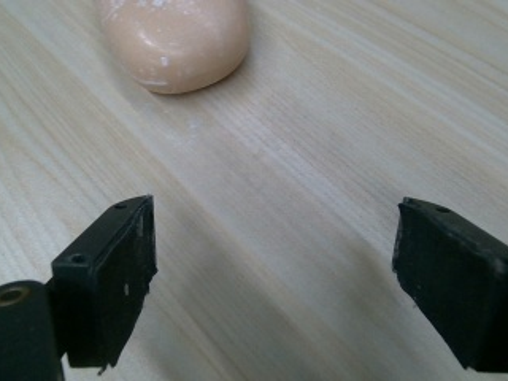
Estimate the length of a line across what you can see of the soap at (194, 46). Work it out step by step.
Real size ≈ 5.3 cm
Endpoints: (110, 46), (248, 46)
Size in the image = 248 - 110 = 138 px
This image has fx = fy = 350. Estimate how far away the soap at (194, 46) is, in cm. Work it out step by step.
Depth = focal length · real size / size in the image = 350 · 5.3 / 138 = 13.4 cm
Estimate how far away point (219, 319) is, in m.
0.113
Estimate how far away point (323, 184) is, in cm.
12.7
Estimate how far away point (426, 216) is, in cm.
8.0
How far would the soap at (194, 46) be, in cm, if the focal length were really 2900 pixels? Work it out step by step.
Depth = focal length · real size / size in the image = 2900 · 5.3 / 138 = 111.4 cm
